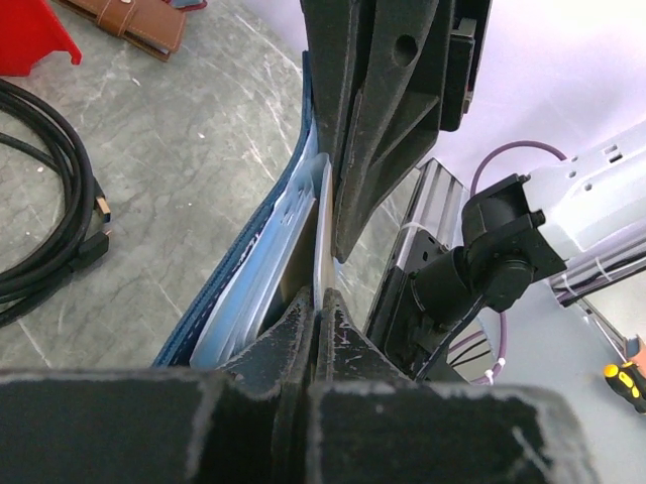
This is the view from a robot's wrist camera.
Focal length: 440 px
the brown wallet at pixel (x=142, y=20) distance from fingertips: 35.6 centimeters
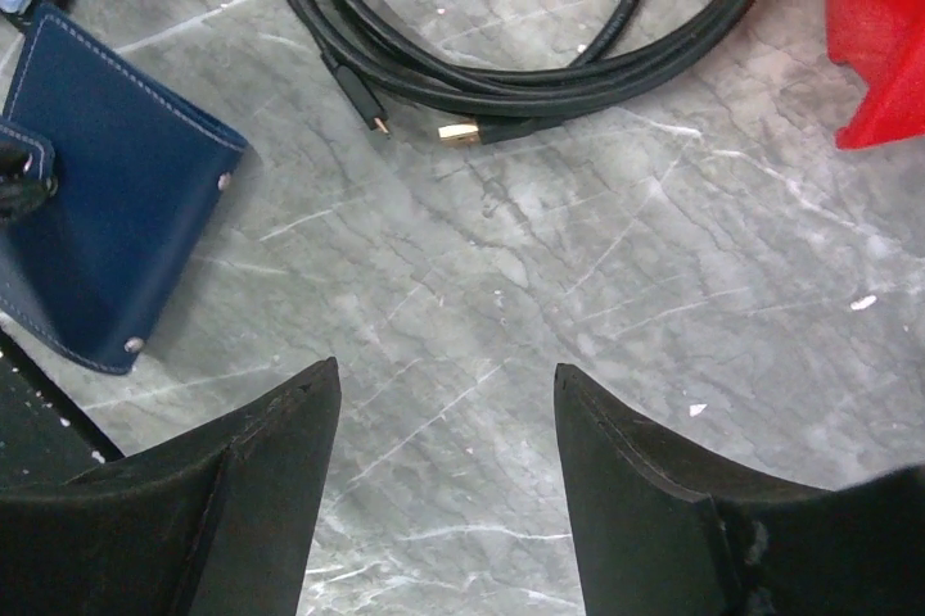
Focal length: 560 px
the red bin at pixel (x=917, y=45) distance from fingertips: 13.1 centimeters
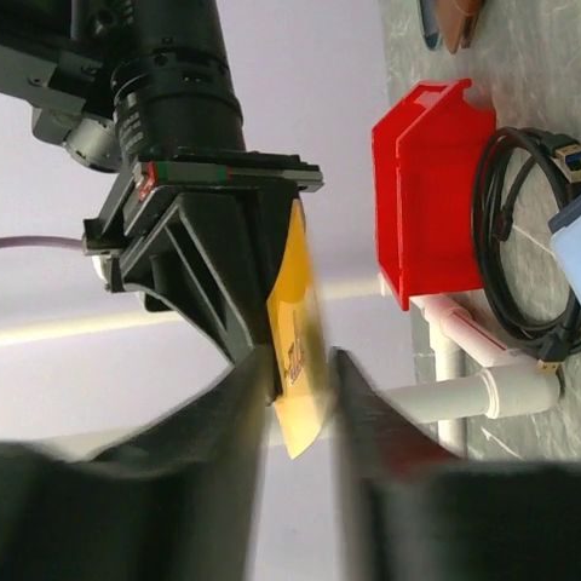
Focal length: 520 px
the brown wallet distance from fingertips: 38.0 centimeters
